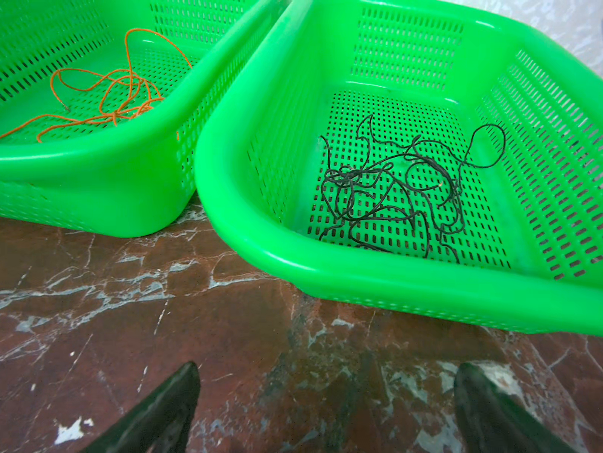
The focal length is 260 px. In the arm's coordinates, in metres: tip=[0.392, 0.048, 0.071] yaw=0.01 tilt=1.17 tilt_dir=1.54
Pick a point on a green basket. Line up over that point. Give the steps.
Green basket: at (575, 244)
Spot straight below the gripper: (310, 403)
Error right in the image ~ 0.185 m
Error up in the image ~ 0.084 m
Image right, in the arm's axes = (cos(yaw), sin(yaw)) = (cos(0.01), sin(0.01)) = (1.000, 0.010)
Image up, in the arm's axes = (-sin(yaw), cos(yaw)) = (-0.010, 1.000)
Move = error right * image right + error up * image up = 0.185 * (1.000, 0.010) + 0.084 * (-0.010, 1.000) = (0.184, 0.086) m
Target = tip + move = (0.392, 0.048) + (0.184, 0.086) = (0.576, 0.134) m
Distance to move = sqrt(0.184**2 + 0.086**2) = 0.203 m
Lined up already (within 0.02 m)? 0.203 >= 0.02, so no
